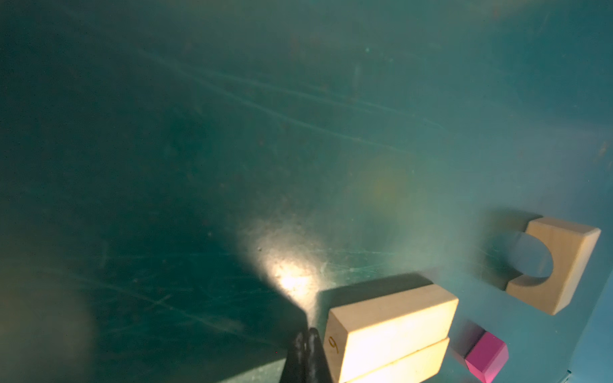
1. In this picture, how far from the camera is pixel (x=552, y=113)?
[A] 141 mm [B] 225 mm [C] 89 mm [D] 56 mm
A
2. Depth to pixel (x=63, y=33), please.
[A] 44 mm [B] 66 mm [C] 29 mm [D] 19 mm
A
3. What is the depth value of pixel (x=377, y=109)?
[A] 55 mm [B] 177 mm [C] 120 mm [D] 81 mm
D
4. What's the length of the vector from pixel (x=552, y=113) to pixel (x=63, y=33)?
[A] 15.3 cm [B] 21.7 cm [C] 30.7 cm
B
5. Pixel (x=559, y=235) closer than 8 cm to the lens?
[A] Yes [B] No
B
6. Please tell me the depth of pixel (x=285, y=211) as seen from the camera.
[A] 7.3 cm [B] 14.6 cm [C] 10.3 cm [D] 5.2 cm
A
